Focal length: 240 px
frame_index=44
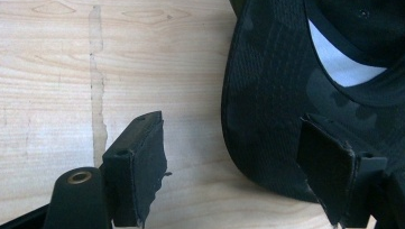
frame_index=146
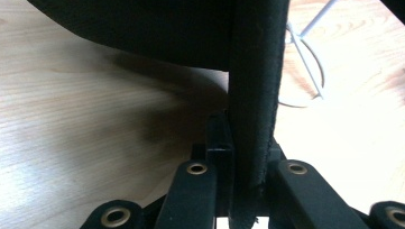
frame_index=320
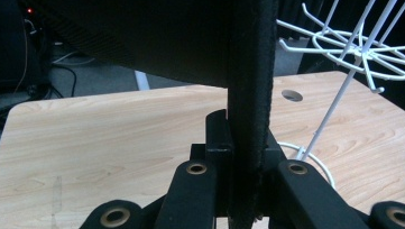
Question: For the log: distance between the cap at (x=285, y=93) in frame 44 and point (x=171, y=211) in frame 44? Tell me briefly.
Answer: approx 93 millimeters

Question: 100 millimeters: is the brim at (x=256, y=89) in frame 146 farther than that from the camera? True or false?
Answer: false

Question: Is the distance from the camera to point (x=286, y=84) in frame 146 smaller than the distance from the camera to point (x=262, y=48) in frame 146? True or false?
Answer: false

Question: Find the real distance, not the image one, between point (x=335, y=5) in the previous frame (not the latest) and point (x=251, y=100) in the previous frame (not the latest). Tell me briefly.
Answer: The distance is about 444 millimeters.

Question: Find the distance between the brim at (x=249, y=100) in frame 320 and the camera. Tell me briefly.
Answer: The brim at (x=249, y=100) in frame 320 sits about 69 millimeters away.

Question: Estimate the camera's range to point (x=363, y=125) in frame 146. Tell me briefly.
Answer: Point (x=363, y=125) in frame 146 sits about 268 millimeters away.

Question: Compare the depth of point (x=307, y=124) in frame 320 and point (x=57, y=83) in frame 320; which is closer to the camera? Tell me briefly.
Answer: Point (x=307, y=124) in frame 320 is the nearer one.

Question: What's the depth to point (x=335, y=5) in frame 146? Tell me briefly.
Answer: Close to 412 millimeters.

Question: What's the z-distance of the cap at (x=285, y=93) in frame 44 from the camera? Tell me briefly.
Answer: Somewhere near 126 millimeters.

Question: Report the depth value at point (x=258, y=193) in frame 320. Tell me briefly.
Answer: Roughly 81 millimeters from the viewpoint.

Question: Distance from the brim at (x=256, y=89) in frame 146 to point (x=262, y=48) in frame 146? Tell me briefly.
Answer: Estimated: 11 millimeters.

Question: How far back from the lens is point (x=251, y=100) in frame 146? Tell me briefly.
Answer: The camera is 68 millimeters from point (x=251, y=100) in frame 146.

